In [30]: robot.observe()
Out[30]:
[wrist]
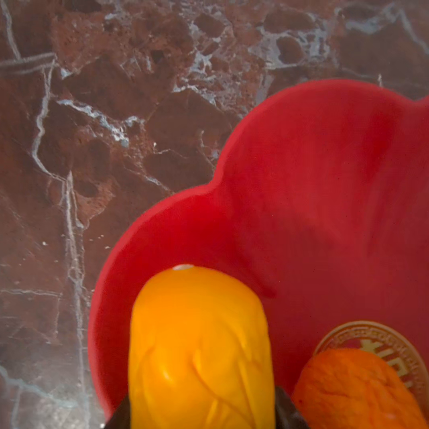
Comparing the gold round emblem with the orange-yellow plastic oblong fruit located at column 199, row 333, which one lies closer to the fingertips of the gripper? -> the orange-yellow plastic oblong fruit
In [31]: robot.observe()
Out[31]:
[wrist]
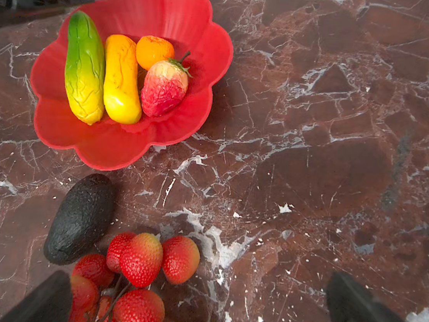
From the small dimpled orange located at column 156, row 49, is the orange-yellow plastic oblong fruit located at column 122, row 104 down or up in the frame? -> down
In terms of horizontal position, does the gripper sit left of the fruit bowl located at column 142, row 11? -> no
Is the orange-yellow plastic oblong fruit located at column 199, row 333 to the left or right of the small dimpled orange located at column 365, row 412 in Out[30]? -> left
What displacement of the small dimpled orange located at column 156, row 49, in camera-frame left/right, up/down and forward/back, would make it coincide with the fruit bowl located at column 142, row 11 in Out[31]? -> 2.7 centimetres to the left, then 6.7 centimetres up, then 5.0 centimetres forward
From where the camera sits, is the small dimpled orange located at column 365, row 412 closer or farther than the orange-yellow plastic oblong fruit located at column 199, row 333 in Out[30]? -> farther
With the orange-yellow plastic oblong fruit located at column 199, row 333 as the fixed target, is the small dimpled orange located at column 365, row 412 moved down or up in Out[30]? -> up
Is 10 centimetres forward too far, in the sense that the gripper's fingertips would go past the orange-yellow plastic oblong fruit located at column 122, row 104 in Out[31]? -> no
